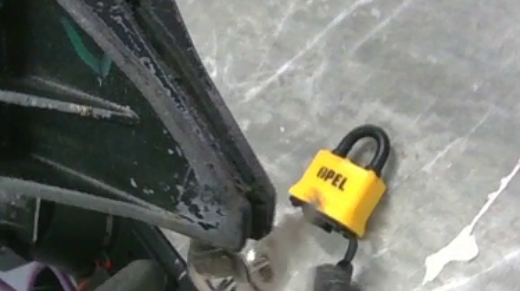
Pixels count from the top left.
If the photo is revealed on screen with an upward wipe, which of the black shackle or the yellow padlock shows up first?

The yellow padlock.

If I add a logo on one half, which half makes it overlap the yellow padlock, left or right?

Right.

